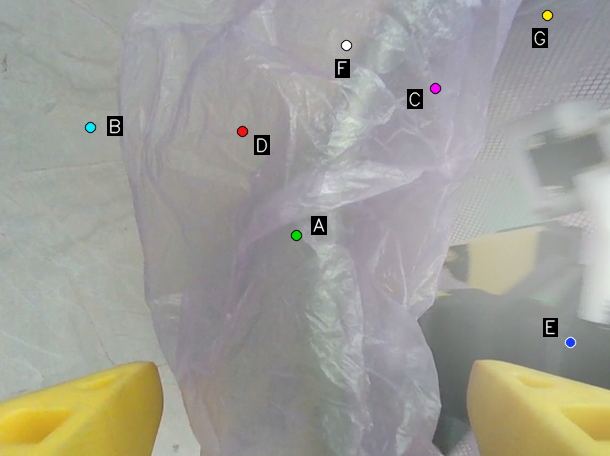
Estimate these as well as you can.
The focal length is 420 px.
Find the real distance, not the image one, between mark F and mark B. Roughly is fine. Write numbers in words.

twelve inches

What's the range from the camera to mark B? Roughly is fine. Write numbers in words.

thirteen inches

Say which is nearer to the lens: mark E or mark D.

mark D

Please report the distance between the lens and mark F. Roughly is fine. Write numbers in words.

three inches

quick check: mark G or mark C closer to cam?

mark C

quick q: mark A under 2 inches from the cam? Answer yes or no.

no

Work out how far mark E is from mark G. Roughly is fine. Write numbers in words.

five inches

